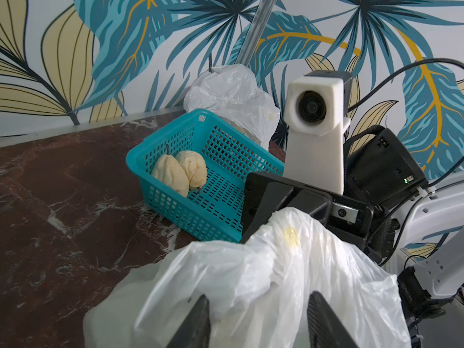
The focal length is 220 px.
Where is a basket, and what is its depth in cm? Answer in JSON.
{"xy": [206, 214], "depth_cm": 33.9}
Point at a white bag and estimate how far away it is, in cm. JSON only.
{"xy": [257, 279], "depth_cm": 9.6}
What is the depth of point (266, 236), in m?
0.110
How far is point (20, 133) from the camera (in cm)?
39.7
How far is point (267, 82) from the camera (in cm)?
81.9
